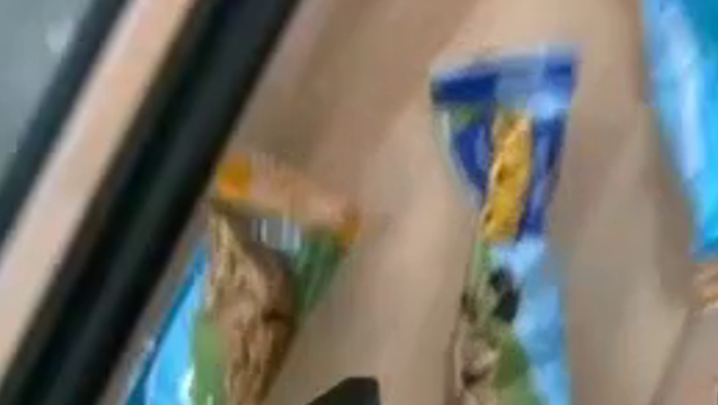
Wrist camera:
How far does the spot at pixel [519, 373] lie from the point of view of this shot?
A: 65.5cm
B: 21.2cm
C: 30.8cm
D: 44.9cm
B
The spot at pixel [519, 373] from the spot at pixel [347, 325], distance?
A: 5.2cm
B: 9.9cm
A
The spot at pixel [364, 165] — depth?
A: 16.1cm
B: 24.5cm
B
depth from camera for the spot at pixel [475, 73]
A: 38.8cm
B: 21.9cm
B
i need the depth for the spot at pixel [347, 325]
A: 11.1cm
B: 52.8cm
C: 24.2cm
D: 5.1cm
C
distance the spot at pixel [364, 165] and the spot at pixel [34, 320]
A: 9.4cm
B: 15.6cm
A
